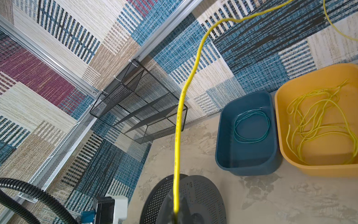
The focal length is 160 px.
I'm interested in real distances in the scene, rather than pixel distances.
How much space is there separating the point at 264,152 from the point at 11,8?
1009mm

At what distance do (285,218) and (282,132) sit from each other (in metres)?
0.17

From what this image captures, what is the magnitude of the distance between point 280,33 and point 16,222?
1.03 metres

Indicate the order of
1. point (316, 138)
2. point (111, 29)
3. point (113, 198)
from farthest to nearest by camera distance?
point (111, 29)
point (316, 138)
point (113, 198)

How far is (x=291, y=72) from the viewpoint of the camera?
51.5cm

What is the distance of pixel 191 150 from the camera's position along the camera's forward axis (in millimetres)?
657

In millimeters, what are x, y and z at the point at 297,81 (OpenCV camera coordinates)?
(320, -76, 434)

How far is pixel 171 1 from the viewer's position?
46.0 centimetres

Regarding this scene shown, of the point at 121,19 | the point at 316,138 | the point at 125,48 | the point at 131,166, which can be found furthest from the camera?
the point at 131,166

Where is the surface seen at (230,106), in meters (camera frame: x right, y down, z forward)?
(0.183, -0.019, 0.561)

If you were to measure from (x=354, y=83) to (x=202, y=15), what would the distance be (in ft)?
1.33

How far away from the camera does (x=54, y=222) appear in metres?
0.59

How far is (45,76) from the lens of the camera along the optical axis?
718 millimetres

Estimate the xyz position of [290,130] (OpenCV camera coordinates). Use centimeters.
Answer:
(28.9, 4.6, 41.1)

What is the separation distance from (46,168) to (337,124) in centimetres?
90.3

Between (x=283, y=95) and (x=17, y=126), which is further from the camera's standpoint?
(x=17, y=126)

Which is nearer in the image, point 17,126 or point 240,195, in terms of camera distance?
point 240,195

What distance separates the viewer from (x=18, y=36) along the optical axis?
67.1 centimetres

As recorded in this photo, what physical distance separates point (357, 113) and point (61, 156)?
91.2 cm

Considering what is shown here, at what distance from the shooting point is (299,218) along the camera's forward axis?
30.8cm

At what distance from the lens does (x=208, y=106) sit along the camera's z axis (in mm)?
713

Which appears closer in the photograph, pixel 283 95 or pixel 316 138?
pixel 316 138

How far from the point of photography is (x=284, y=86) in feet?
1.46
